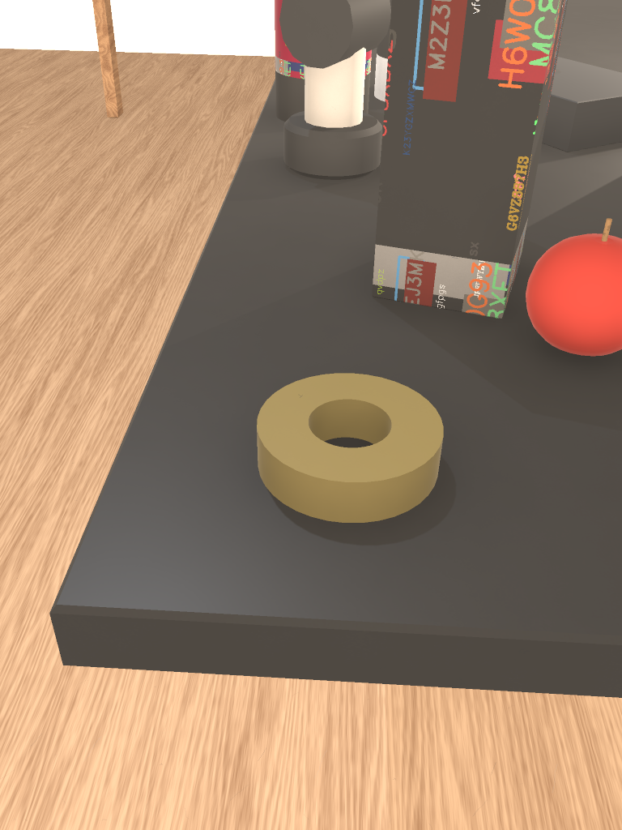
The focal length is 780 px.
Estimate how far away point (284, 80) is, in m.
0.701
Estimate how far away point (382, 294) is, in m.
0.426
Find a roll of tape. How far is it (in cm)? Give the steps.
Location: (349, 472)
Edges: (257, 447), (440, 447)
Span in the image = 440 − 257 = 183 px
Real span ≈ 6.8 cm
Depth = focal length × real span ÷ span in the image = 780 × 6.8 ÷ 183 = 29.0 cm
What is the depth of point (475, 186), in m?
0.377
